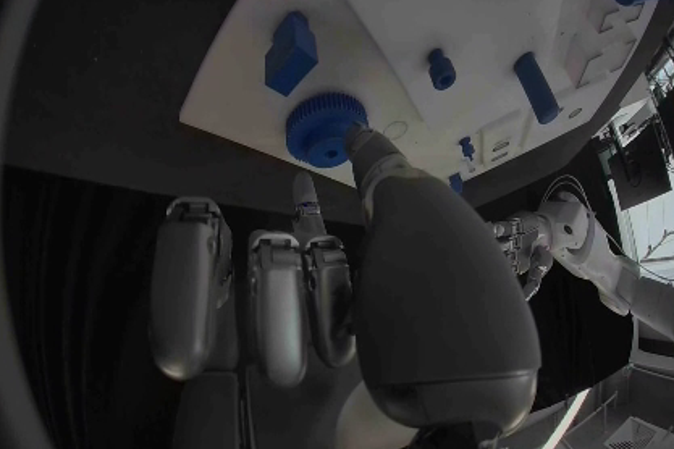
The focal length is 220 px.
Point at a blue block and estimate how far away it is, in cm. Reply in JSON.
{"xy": [293, 54], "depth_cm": 7.3}
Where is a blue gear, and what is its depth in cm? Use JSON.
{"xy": [317, 126], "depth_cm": 13.6}
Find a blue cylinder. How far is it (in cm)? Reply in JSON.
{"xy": [530, 75], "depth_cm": 10.2}
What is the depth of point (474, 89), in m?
0.131
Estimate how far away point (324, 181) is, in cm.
24.6
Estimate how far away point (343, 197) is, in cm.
30.8
